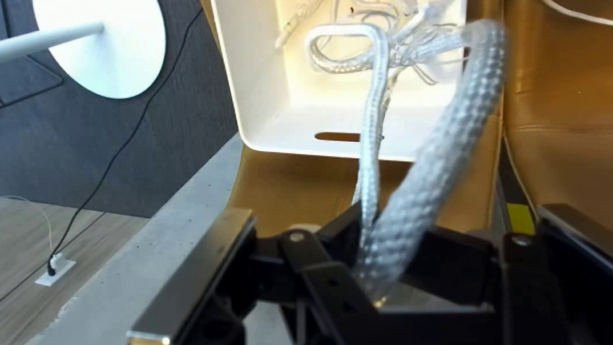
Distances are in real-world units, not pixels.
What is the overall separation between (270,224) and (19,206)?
2149 millimetres

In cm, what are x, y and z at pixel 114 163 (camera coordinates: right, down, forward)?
(-88.8, -4.1, 191.1)

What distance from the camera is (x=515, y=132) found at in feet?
1.994

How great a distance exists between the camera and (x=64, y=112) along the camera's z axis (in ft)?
6.141

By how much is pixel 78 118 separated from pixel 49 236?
57.4 centimetres

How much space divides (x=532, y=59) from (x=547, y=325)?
58.8cm

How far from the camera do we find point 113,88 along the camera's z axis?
5.661ft

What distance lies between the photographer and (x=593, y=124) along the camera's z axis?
1.917ft

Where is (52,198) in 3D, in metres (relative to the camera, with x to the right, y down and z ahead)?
(-1.330, 0.136, 2.158)

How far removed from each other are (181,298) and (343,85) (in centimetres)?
60.7

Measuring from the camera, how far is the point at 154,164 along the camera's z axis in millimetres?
1839

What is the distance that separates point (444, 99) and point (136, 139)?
151.0cm

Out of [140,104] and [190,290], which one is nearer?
[190,290]

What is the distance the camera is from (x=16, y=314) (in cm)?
154.3

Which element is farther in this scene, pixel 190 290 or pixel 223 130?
pixel 223 130

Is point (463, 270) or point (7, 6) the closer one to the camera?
point (463, 270)

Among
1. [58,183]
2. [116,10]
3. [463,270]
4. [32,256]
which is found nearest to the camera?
[463,270]

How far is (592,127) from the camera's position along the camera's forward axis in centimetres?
58.5

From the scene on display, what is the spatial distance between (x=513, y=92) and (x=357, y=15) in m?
0.248

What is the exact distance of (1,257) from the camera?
1832mm

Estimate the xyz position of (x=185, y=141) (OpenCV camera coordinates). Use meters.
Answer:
(-0.504, -0.128, 1.734)

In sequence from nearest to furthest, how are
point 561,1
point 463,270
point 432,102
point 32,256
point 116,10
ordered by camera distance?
point 463,270 → point 561,1 → point 432,102 → point 116,10 → point 32,256

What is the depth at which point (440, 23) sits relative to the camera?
22.91 inches
